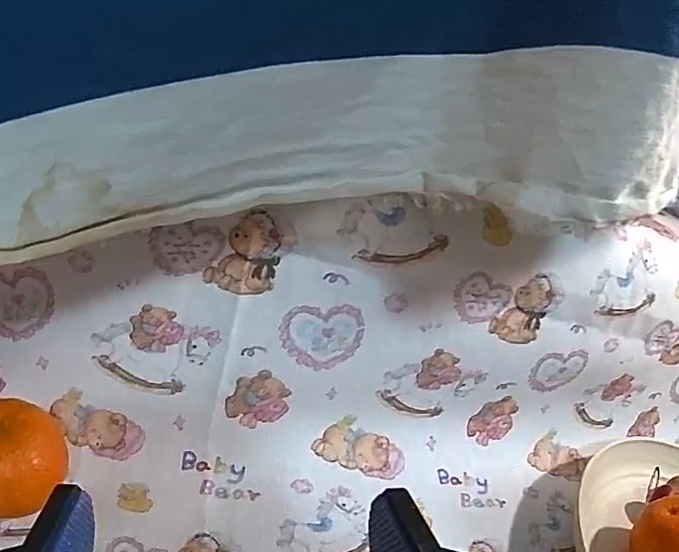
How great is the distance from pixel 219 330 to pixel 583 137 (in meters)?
0.16

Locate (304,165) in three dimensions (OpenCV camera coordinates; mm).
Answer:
(-10, -34, 173)

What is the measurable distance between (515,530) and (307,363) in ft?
0.46

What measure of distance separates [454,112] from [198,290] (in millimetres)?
122

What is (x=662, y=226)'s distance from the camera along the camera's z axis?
0.954 feet

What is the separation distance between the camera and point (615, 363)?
0.969 ft

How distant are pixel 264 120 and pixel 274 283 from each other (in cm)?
8.8

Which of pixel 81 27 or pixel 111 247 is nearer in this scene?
pixel 81 27

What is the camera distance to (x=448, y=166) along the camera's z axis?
17.1 centimetres

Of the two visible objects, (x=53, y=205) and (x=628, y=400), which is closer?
(x=53, y=205)

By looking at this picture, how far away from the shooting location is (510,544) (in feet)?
0.83

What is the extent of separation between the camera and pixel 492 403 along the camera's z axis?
29.2 centimetres

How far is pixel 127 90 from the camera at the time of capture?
0.14 meters

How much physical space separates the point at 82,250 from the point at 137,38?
0.09m

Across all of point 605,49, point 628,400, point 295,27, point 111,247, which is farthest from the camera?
point 628,400

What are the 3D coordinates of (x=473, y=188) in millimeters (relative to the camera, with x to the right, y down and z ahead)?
(40, -26, 165)

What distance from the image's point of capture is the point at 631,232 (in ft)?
0.88

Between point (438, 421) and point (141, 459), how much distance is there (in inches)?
5.97

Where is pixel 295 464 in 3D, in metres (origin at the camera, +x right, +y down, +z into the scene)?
(-0.020, 0.090, 0.264)

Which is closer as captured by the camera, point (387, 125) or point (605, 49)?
point (605, 49)

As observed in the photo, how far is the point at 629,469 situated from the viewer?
305 millimetres

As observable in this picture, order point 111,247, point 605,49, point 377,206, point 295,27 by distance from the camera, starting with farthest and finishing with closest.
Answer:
1. point 377,206
2. point 111,247
3. point 295,27
4. point 605,49

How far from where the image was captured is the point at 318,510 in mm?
243
